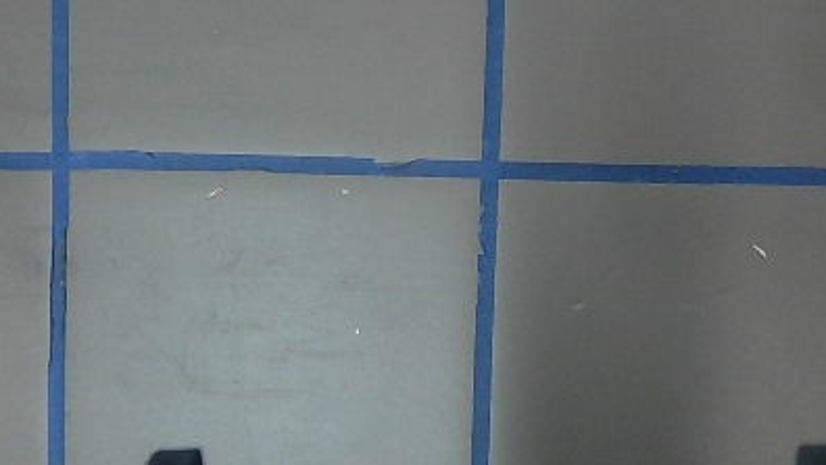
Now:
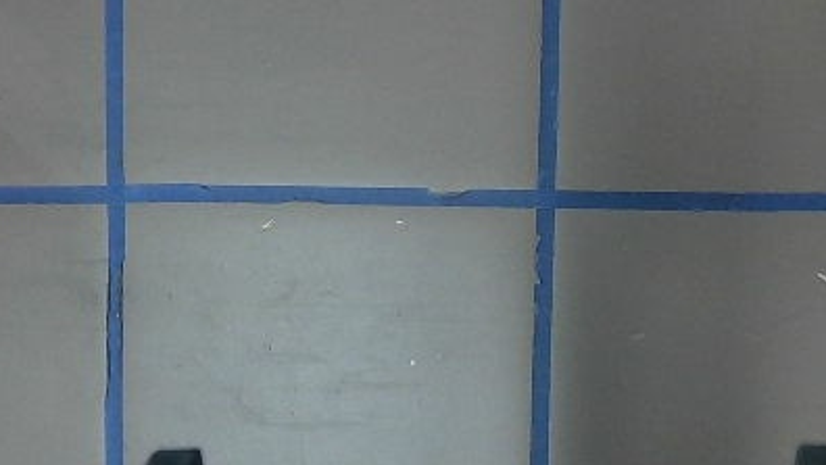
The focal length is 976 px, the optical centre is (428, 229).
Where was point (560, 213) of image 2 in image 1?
[503, 184]
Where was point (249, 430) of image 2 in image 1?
[193, 398]
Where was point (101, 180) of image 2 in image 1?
[46, 146]
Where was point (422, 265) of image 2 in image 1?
[367, 235]
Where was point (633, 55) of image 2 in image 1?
[576, 29]
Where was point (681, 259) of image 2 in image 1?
[621, 231]
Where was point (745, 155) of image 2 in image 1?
[684, 129]
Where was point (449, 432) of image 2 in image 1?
[393, 401]
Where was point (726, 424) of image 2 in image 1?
[664, 392]
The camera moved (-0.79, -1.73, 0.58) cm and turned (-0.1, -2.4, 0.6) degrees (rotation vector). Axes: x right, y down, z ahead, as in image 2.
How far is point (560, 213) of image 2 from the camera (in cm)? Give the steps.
In image 1: (503, 184)
Lens distortion: small
Corrected for the turn = (503, 184) rotated by (0.1, 2.4, -0.6) degrees = (544, 181)
Shift in y = 181 - 213 = -32 px
Pixels from centre = 181 - 229 = -48 px
Depth = (focal length * move down - pixels from centre * move ahead) / shift = (976 * (-1.73) - (-48) * 0.58) / (-32) = (-1688.48 - (-27.84)) / (-32) = -1660.64 / (-32) = 51.9 cm
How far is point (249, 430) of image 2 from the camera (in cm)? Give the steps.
In image 1: (193, 398)
Lens distortion: small
Corrected for the turn = (193, 398) rotated by (0.1, 2.4, -0.6) degrees = (238, 397)
Shift in y = 397 - 430 = -33 px
Pixels from centre = 397 - 229 = 168 px
Depth = (focal length * move down - pixels from centre * move ahead) / shift = (976 * (-1.73) - 168 * 0.58) / (-33) = (-1688.48 - 97.44) / (-33) = -1785.92 / (-33) = 54.1 cm
